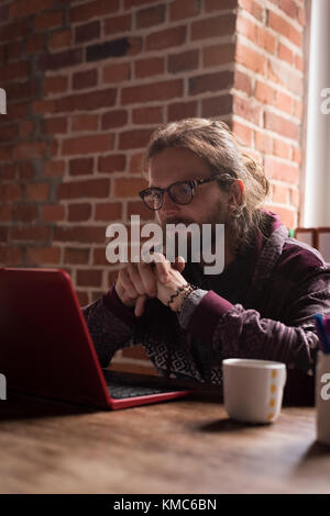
I'd like the distance from the camera to the white mug at (253,389). In m, please. Use a full sentence.
The picture puts the white mug at (253,389) at a depth of 1.36 meters.
Say the depth of the spot at pixel (69,376). In m, please. Use a full sentence.
Relative to the camera, the spot at pixel (69,376) sits at a depth of 1.42 meters.
Could you estimate how far the laptop keyboard is from the camera? In m, please. Use a full sentence.
From the lens, the laptop keyboard is about 1.53 meters away.
Estimate the camera's range to the spot at pixel (232,59). In m, please. Use a full sentence.
The spot at pixel (232,59) has a depth from the camera of 2.22 meters.
distance from camera to the spot at pixel (219,165)? In m, please. Use a full sentence.
The depth of the spot at pixel (219,165) is 1.97 meters.
If I'm looking through this camera, how far away is the spot at pixel (253,182)? In m, please. Use a full sentence.
Looking through the camera, the spot at pixel (253,182) is about 2.06 meters away.
